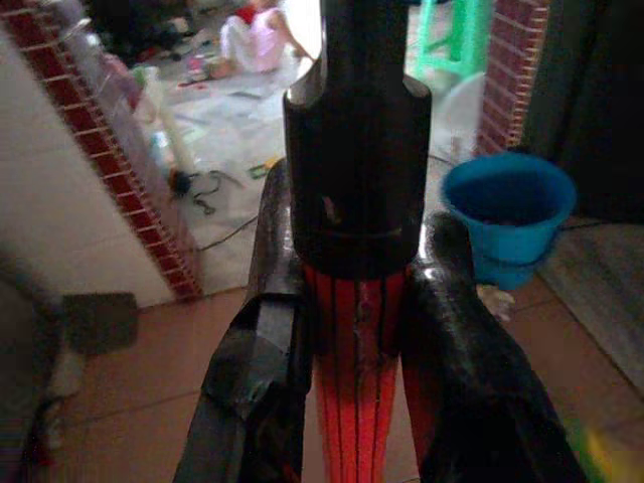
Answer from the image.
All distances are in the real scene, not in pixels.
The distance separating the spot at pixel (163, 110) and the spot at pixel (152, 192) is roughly 52.6 centimeters.
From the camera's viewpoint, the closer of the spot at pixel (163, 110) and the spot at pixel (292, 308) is the spot at pixel (292, 308).
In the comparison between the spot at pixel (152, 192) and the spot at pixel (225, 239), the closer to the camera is the spot at pixel (152, 192).
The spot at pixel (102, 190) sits 84.5 centimeters from the camera.
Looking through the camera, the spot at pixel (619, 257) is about 100.4 centimeters away.
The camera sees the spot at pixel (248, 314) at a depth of 7.0 centimeters.
